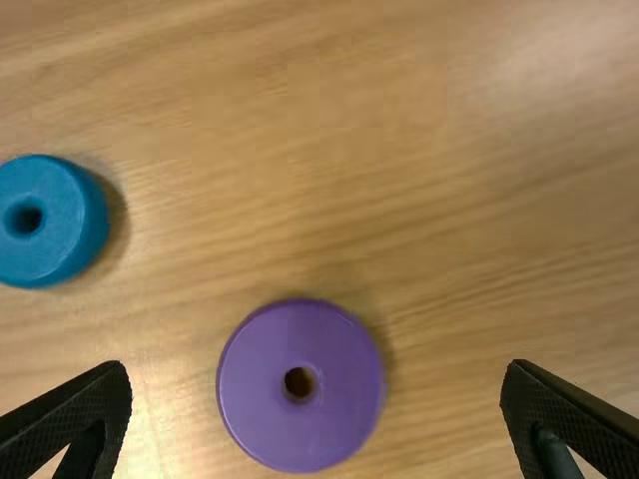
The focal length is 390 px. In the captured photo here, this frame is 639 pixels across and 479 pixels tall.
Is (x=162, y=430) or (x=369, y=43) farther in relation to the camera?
(x=369, y=43)

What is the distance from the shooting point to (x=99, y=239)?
193mm

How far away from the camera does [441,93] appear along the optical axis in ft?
0.699

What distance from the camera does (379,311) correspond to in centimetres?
19.6

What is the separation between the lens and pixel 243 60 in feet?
0.712

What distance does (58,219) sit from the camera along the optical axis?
0.184 meters

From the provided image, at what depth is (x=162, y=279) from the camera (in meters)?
0.200

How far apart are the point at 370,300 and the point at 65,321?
157mm

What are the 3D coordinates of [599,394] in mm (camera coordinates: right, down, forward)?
(141, 76, 189)

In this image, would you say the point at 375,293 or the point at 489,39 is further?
the point at 489,39

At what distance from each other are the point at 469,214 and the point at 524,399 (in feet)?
0.437

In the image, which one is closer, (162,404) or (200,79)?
(162,404)

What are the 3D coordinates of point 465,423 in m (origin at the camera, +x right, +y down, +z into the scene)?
(0.074, 0.089, 0.187)

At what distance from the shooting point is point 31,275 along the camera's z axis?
0.181m

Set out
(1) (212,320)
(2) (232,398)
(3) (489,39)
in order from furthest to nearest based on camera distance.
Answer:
(3) (489,39)
(1) (212,320)
(2) (232,398)

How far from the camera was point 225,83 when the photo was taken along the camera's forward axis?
0.215 meters

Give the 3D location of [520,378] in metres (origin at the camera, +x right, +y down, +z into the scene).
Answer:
(0.046, 0.031, 0.085)

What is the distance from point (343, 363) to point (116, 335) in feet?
0.383

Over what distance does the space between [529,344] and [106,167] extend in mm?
240

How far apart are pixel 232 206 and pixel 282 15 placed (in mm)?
115

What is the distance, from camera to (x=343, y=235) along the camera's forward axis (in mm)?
202

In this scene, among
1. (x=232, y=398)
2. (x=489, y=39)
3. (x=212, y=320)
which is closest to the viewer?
(x=232, y=398)

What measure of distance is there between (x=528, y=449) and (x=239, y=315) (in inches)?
5.59
